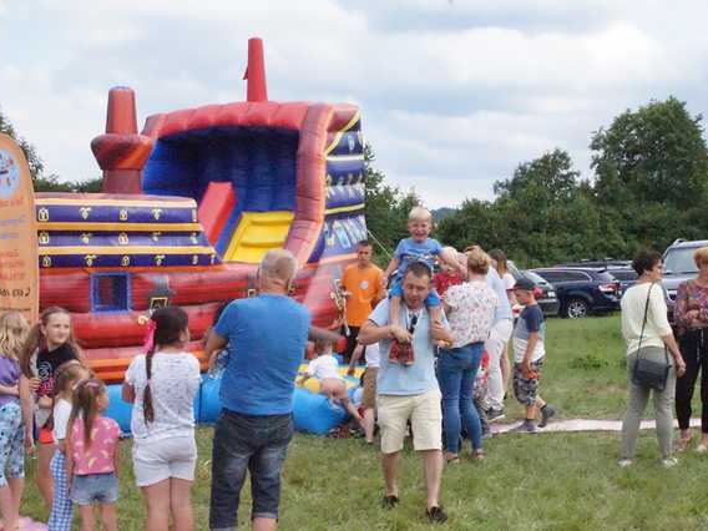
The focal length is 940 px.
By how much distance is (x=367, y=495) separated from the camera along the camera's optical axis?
19.4 ft

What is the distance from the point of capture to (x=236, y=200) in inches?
521

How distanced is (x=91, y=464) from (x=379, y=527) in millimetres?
1707

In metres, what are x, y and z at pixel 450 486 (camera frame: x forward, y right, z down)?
(6.10, 0.63, 1.44)

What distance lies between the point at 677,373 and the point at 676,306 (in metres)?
0.69

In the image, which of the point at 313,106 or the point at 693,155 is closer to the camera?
the point at 313,106

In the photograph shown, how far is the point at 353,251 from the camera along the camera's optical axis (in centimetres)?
1171

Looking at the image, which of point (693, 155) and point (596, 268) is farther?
point (693, 155)

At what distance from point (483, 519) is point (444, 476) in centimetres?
87

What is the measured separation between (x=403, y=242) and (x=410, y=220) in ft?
0.66

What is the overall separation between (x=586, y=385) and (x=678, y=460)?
358 centimetres

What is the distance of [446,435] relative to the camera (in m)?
6.55

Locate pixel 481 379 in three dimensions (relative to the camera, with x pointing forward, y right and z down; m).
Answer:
(7.62, 1.04, 0.93)

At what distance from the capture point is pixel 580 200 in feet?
143

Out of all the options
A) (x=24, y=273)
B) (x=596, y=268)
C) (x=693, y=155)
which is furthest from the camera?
(x=693, y=155)

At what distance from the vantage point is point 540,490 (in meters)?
5.97

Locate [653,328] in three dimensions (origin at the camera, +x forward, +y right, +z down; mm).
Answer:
(6432, 2060, 433)

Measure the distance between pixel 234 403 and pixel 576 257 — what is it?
36422mm

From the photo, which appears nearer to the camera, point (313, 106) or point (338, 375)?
point (338, 375)

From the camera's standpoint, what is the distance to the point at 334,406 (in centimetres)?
784

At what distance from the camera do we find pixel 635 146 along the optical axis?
5094 cm

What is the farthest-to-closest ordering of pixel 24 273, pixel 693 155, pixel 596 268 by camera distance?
pixel 693 155 → pixel 596 268 → pixel 24 273

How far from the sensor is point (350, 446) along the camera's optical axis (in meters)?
7.33
